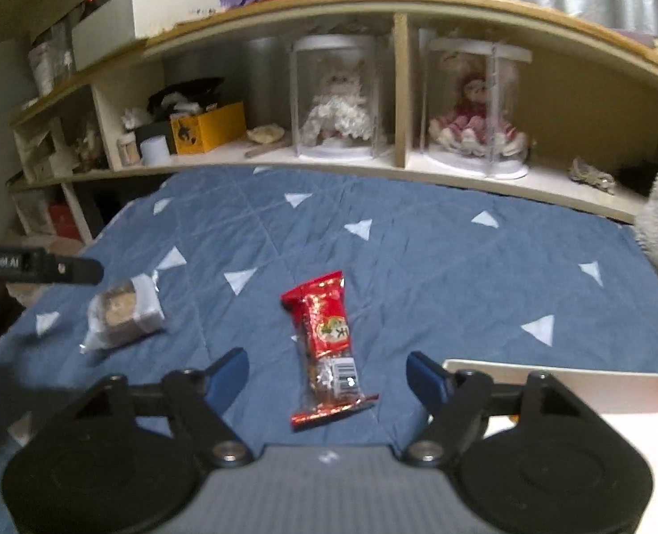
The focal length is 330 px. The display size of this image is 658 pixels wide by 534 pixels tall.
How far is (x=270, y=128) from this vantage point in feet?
2.119

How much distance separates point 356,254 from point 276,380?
0.534 feet

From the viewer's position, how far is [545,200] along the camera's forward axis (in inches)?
17.14

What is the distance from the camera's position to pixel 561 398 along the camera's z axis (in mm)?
67

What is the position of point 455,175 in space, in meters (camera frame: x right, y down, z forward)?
(0.194, -0.142, 0.471)

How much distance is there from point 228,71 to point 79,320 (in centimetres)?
75.6

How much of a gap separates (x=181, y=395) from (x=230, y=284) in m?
0.264

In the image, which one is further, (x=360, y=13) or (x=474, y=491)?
(x=360, y=13)

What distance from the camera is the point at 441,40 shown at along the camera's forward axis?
1.297 ft

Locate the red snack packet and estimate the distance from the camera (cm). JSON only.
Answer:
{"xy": [325, 337], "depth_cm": 25.2}

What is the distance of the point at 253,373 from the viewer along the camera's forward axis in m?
0.257

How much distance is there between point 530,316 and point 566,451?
274mm

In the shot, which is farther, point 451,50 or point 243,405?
point 451,50

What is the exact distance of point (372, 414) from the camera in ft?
0.752

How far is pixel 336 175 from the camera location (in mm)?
491

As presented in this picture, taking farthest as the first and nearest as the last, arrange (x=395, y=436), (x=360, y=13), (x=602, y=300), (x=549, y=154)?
(x=549, y=154), (x=360, y=13), (x=602, y=300), (x=395, y=436)

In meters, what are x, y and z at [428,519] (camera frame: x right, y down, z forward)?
(0.015, 0.039, 0.038)

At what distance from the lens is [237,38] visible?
59.9 centimetres

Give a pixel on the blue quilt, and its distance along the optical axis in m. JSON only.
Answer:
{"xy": [417, 262], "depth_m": 0.341}
